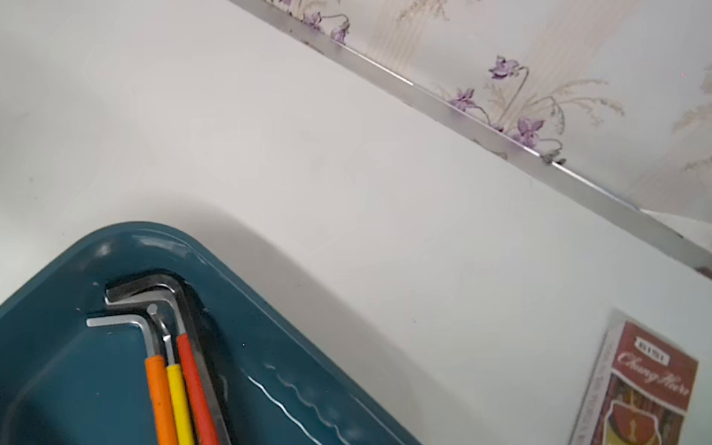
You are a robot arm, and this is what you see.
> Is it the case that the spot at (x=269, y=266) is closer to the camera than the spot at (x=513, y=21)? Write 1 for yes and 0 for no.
1
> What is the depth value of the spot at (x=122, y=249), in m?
0.261 m
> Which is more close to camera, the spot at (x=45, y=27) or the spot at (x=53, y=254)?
the spot at (x=53, y=254)
